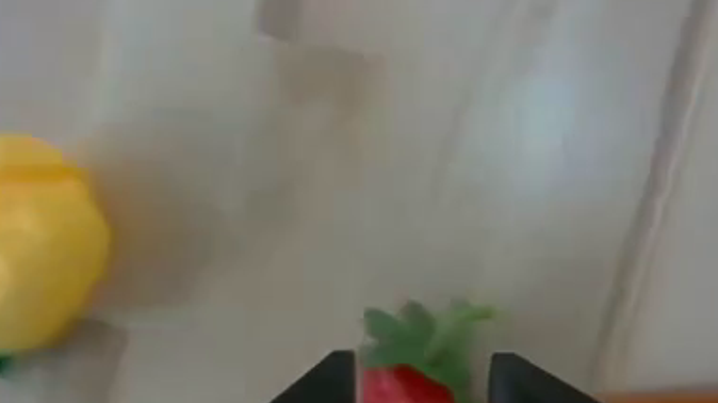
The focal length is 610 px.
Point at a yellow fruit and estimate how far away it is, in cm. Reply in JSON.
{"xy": [6, 226], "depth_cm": 14.5}
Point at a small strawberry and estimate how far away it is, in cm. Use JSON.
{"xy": [415, 385], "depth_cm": 17.0}
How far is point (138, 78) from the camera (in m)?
0.18
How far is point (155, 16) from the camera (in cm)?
17.5
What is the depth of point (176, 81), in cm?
17.8
